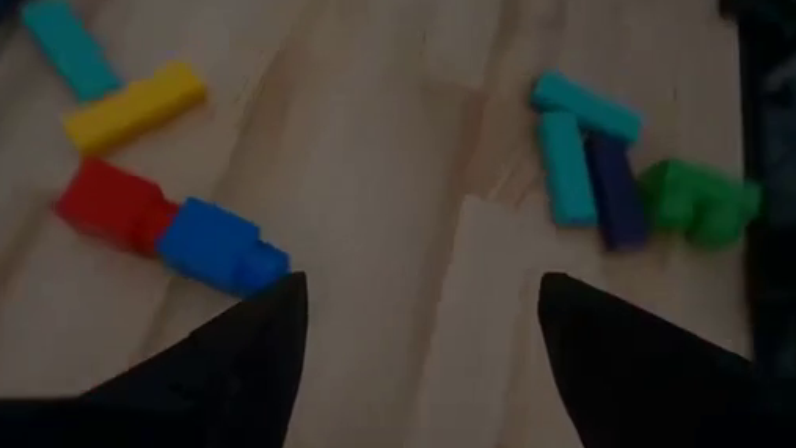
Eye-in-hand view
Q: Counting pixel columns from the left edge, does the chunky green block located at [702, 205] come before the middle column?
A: no
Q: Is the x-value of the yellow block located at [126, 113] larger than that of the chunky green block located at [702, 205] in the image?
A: no
